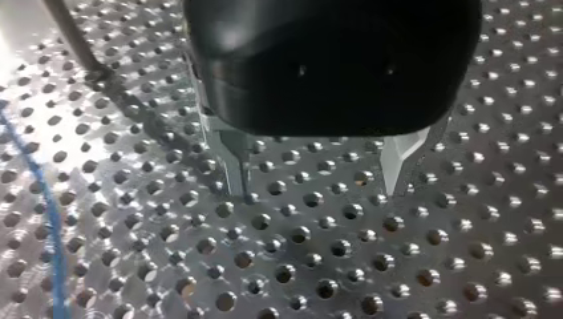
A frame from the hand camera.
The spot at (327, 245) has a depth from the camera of 19.0 centimeters.
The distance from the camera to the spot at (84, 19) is 28.5 centimeters.
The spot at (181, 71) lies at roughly 25.4 centimeters from the camera.
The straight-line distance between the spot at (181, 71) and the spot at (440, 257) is 18.3 centimeters.
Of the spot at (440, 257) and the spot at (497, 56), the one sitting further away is the spot at (497, 56).
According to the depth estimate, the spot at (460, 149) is 21.2 centimeters from the camera.
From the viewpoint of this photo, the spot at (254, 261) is 18.8 centimeters away.
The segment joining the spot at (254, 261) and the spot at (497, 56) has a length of 18.8 centimeters.
